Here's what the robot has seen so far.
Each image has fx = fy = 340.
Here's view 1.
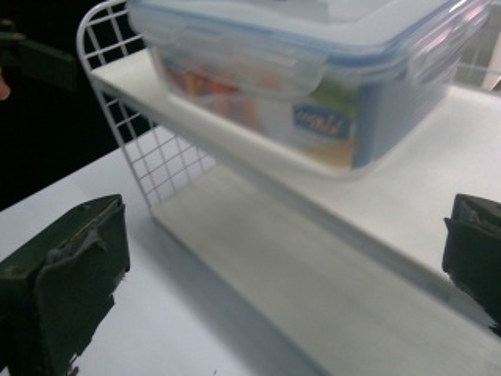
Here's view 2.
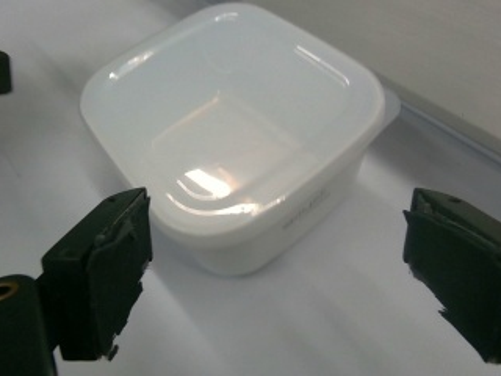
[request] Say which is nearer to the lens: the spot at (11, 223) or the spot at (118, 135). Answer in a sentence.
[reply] Of the spot at (11, 223) and the spot at (118, 135), the lower depth value goes to the spot at (118, 135).
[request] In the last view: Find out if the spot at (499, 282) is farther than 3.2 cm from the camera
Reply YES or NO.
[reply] YES
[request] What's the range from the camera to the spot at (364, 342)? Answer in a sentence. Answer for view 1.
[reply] Relative to the camera, the spot at (364, 342) sits at a depth of 29.1 cm.
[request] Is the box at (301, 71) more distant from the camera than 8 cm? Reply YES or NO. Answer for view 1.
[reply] YES
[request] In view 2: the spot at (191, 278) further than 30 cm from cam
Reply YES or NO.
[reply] NO
